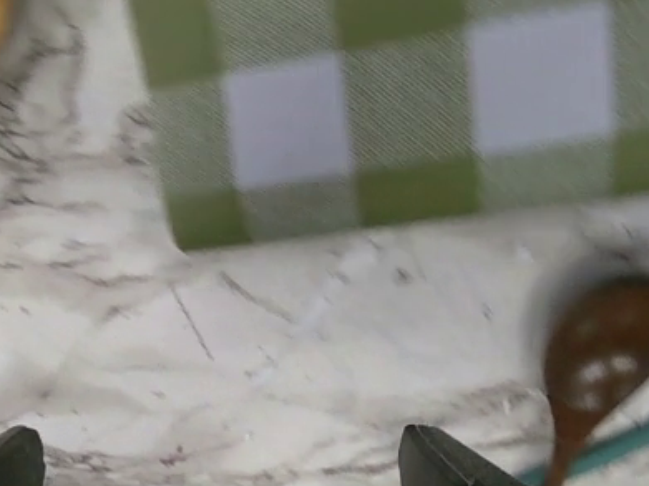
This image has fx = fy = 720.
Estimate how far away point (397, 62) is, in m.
0.142
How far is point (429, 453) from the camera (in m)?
0.128
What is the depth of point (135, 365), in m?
0.236
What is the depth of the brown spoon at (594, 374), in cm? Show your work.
True span ≈ 2.5 cm
Opposite edges: (550, 337), (624, 399)
Apparent span = √((624 − 550)² + (399 − 337)²) = 97 px
Distance from the camera = focal length × true span ÷ apparent span = 720 × 2.5 ÷ 97 = 18.6 cm
